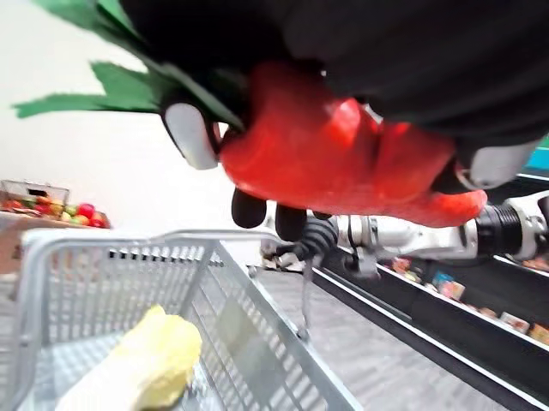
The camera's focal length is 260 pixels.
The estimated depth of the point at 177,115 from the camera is 0.090 metres.
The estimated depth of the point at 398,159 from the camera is 0.086 metres.
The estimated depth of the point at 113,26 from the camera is 0.076 metres.
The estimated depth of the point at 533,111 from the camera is 0.051 metres.
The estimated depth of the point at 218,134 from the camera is 0.103 metres.
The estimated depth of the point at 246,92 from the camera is 0.088 metres.
